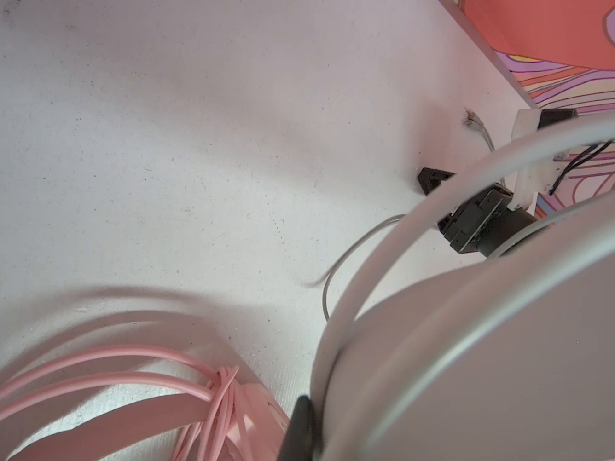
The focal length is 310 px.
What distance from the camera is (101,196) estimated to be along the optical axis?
0.632 ft

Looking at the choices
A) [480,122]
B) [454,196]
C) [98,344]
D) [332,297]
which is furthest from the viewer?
[480,122]

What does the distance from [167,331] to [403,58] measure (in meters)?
0.339

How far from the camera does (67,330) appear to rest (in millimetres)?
190

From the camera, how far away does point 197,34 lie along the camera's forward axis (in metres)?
0.215

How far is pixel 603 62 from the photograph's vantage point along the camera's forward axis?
461 millimetres

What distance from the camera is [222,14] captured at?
0.224 m

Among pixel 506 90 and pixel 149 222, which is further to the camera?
pixel 506 90

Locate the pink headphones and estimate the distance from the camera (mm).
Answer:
(90, 428), 179 mm

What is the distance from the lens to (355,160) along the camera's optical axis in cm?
31.3

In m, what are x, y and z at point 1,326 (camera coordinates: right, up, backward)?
(-0.165, -0.049, -0.173)

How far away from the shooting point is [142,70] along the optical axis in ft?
0.651

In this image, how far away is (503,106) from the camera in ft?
1.602

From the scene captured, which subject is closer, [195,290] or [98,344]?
[98,344]

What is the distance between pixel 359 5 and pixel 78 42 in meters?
0.233

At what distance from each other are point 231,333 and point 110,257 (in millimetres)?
104

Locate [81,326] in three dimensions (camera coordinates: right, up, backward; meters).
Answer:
(-0.138, -0.055, -0.194)

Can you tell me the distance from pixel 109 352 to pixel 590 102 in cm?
79.6
